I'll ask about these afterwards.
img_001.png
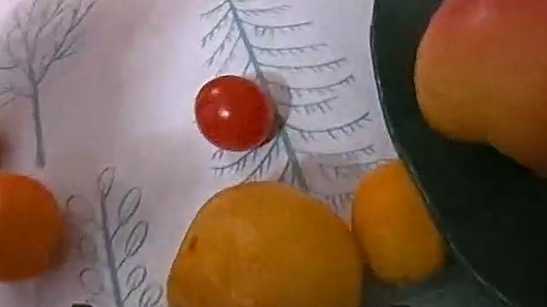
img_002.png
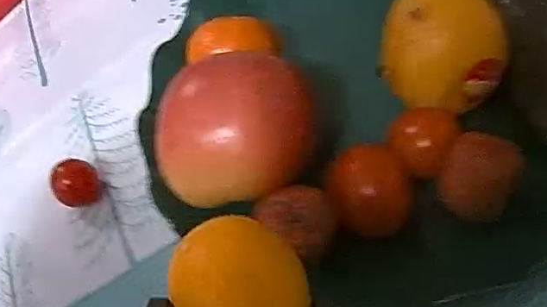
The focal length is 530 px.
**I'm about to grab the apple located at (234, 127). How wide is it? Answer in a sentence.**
The real-world width of the apple located at (234, 127) is close to 6.5 centimeters.

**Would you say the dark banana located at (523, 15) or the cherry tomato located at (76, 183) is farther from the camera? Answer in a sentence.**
Of the pair the dark banana located at (523, 15) and the cherry tomato located at (76, 183), the one farther out is the cherry tomato.

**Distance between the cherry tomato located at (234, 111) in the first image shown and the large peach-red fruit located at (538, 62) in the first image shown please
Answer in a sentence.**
From the cherry tomato located at (234, 111) in the first image shown to the large peach-red fruit located at (538, 62) in the first image shown it is 10.2 centimeters.

